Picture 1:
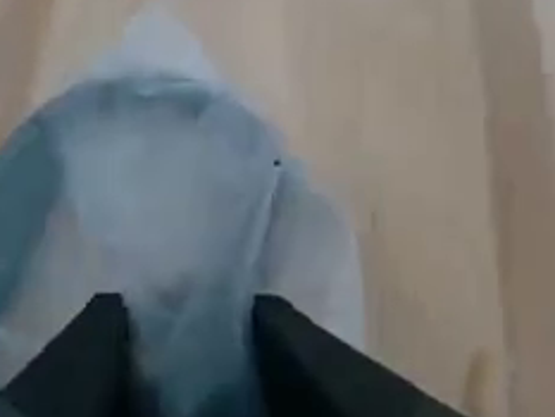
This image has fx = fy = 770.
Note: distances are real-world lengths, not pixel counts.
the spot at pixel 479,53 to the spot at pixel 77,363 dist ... 130 millimeters
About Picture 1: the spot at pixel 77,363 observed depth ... 78 millimeters
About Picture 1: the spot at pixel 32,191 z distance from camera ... 131 millimeters
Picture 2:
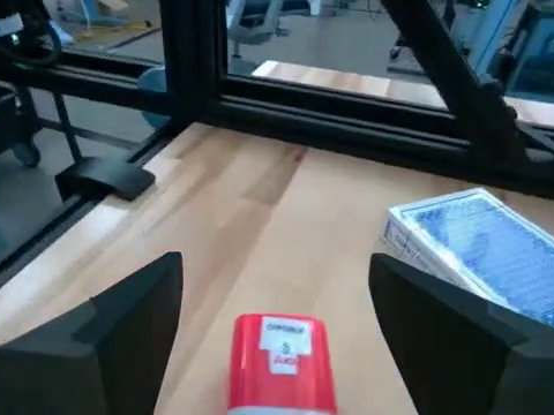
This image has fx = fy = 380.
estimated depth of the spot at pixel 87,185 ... 217 millimeters
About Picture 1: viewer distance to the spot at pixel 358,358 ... 88 millimeters
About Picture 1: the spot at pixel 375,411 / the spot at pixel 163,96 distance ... 88 millimeters
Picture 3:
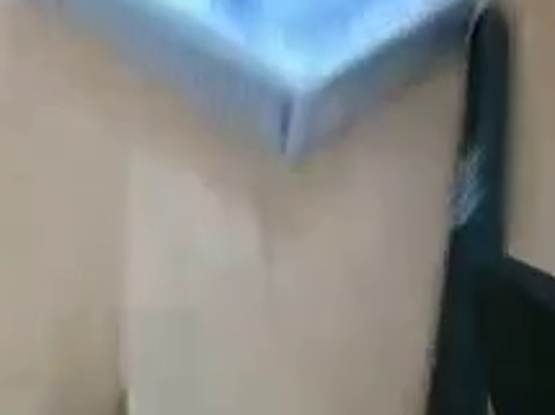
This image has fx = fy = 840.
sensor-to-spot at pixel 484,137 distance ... 170 millimeters
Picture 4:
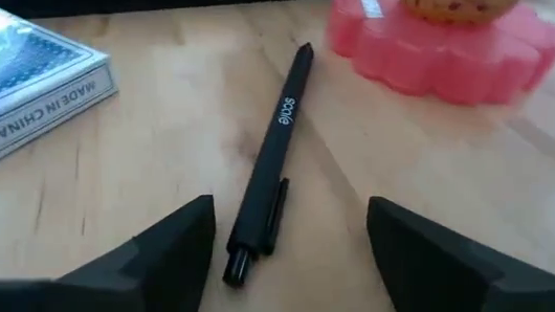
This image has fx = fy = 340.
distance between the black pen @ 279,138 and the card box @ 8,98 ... 100 millimeters
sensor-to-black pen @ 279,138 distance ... 127 millimeters
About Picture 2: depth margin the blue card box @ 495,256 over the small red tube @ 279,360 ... 67 millimeters
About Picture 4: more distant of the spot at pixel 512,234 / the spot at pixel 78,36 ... the spot at pixel 78,36
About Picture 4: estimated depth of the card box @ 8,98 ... 117 millimeters
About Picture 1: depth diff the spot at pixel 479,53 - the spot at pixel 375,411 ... 105 millimeters
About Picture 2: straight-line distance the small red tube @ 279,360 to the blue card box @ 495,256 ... 122 millimeters
